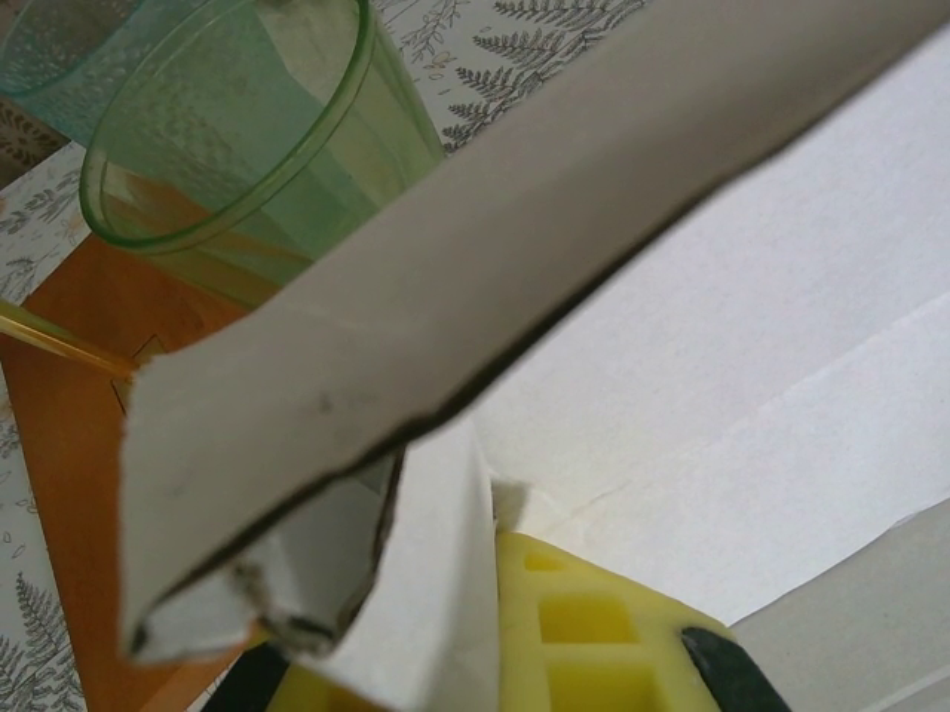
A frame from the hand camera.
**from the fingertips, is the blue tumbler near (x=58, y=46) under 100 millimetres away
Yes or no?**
No.

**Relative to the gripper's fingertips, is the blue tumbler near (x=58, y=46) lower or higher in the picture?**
In the picture, the blue tumbler near (x=58, y=46) appears higher than the gripper's fingertips.

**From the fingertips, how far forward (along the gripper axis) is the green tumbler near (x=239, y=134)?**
Estimated 115 millimetres.

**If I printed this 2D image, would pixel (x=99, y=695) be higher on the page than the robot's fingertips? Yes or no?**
No.

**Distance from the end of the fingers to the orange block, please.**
199 millimetres, roughly.

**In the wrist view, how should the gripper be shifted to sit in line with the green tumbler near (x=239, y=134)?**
The move is 75 millimetres to the left and 57 millimetres up.

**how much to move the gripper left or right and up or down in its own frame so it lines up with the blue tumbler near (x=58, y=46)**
The in-plane displacement from the gripper axis to the blue tumbler near (x=58, y=46) amounts to 122 millimetres to the left and 80 millimetres up.

